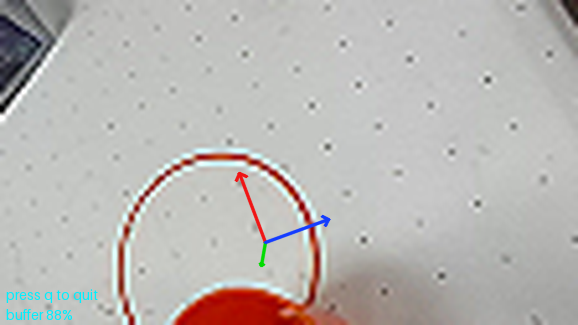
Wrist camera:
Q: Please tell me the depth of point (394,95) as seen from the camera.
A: approx. 235 mm
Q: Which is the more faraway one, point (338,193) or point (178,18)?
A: point (178,18)
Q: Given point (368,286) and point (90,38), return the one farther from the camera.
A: point (90,38)
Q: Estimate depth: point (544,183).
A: approx. 203 mm
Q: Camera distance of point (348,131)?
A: approx. 240 mm
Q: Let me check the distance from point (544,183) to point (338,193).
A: approx. 85 mm
